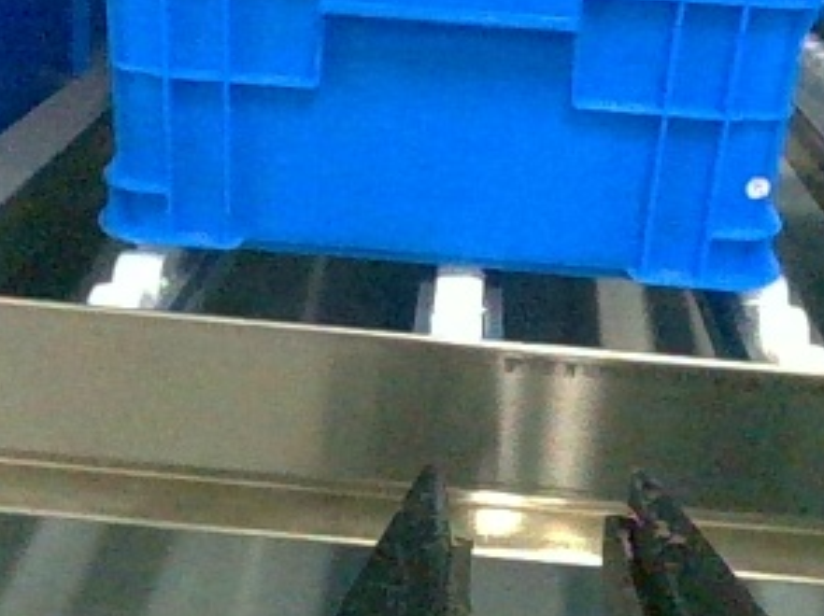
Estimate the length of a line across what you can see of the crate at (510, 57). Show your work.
Physical span ~ 28.8 cm
Edges: (110, 26), (795, 80)
Apparent span = sqrt((795 - 110)**2 + (80 - 26)**2) = 687 px
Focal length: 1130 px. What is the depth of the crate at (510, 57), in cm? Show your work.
Depth = focal length * physical span / apparent span = 1130 * 28.8 / 687 = 47.4 cm
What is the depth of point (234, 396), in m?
0.43
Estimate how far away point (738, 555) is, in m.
0.45
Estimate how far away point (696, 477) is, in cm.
43.6
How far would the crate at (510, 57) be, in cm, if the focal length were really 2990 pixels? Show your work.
Depth = focal length * physical span / apparent span = 2990 * 28.8 / 687 = 125.3 cm
